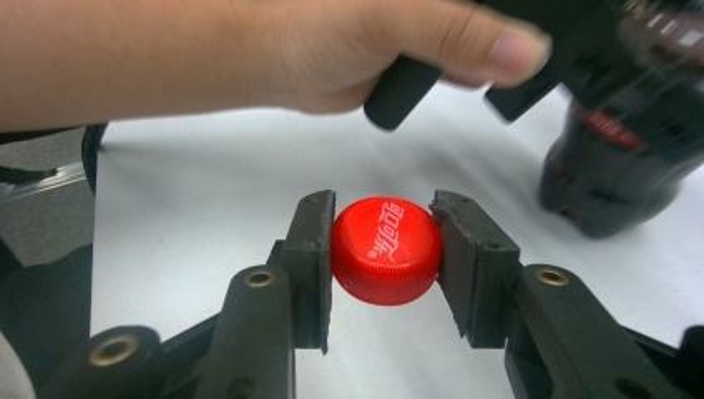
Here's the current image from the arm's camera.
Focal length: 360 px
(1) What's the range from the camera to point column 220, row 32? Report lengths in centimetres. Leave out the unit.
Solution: 16.4
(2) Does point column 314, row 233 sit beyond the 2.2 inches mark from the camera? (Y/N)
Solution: Y.
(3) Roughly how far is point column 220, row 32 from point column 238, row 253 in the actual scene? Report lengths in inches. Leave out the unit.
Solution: 4.5
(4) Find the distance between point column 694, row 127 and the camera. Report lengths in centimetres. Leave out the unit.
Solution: 12.7
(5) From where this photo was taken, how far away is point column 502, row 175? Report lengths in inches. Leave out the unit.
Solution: 9.2
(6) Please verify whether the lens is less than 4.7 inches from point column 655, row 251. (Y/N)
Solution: N.
